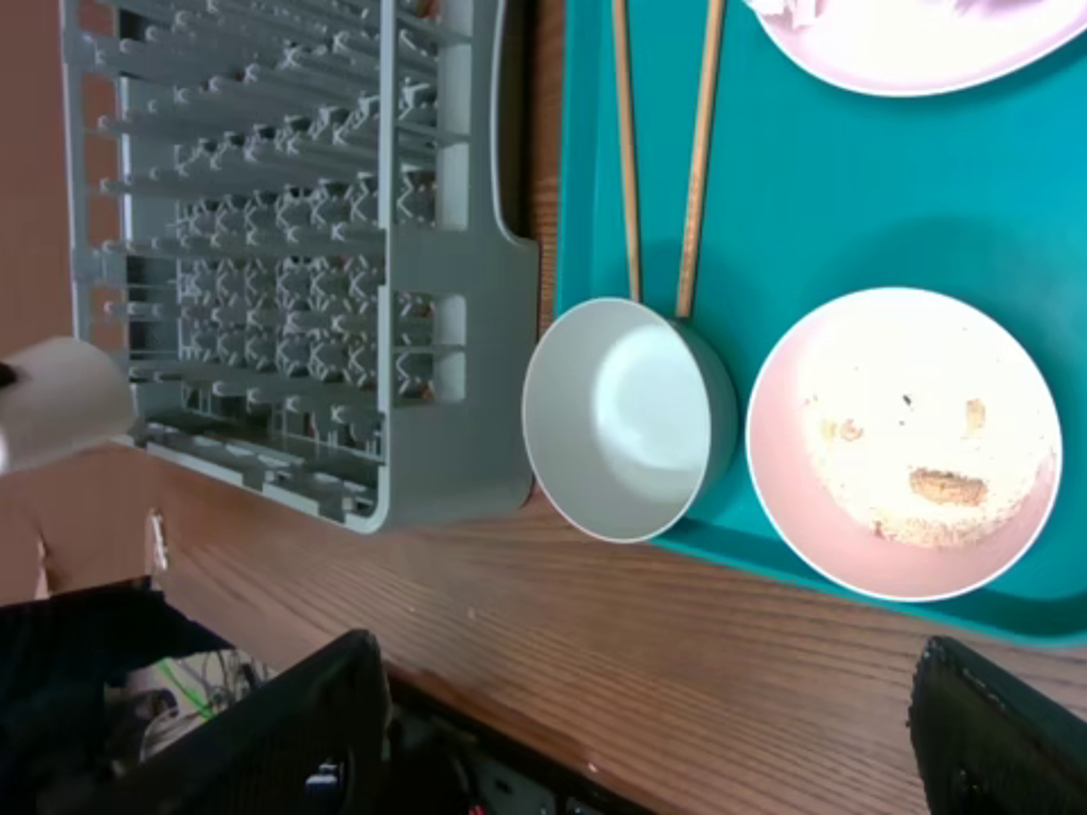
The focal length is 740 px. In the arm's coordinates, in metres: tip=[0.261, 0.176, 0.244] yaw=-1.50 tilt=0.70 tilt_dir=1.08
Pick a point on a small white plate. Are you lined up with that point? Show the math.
Small white plate: pixel (886, 46)
Going straight down, the gripper lands at: (998, 454)
Offset right in the image ≈ -0.051 m
Offset up in the image ≈ 0.169 m
Image right, in the arm's axes = (cos(yaw), sin(yaw)) = (cos(-1.50), sin(-1.50)) = (0.071, -0.997)
Image up, in the arm's axes = (-sin(yaw), cos(yaw)) = (0.997, 0.071)
Move = offset right × image right + offset up × image up = -0.051 × (0.071, -0.997) + 0.169 × (0.997, 0.071) = (0.165, 0.063) m
Target = tip + move = (0.261, 0.176) + (0.165, 0.063) = (0.426, 0.239) m
Distance to move = √(0.165² + 0.063²) = 0.177 m
Lined up (within 0.02 m)? 0.177 ≥ 0.02, so no
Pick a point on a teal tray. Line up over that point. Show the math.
Teal tray: pixel (1022, 193)
Going straight down, the gripper lands at: (998, 454)
Offset right in the image ≈ 0.002 m
Offset up in the image ≈ 0.103 m
Image right, in the arm's axes = (cos(yaw), sin(yaw)) = (cos(-1.50), sin(-1.50)) = (0.071, -0.997)
Image up, in the arm's axes = (-sin(yaw), cos(yaw)) = (0.997, 0.071)
Move = offset right × image right + offset up × image up = 0.002 × (0.071, -0.997) + 0.103 × (0.997, 0.071) = (0.103, 0.005) m
Target = tip + move = (0.261, 0.176) + (0.103, 0.005) = (0.364, 0.181) m
Distance to move = √(0.103² + 0.005²) = 0.103 m
Lined up before the move (within 0.02 m)? 0.103 ≥ 0.02, so no
